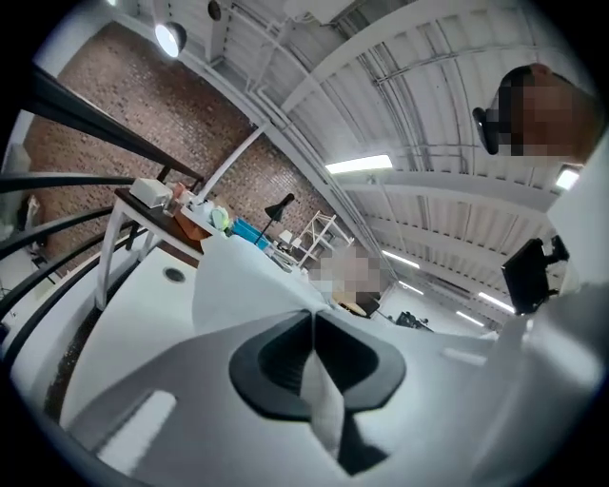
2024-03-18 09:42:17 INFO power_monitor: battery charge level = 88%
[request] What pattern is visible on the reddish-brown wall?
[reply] A brick pattern.
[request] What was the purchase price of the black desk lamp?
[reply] The photo cannot show that.
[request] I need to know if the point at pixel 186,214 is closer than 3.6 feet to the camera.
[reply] Yep
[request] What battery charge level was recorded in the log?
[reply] 88%
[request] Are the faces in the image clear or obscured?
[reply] Obscured by pixelation or blurring.
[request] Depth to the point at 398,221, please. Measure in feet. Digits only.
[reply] 10.7
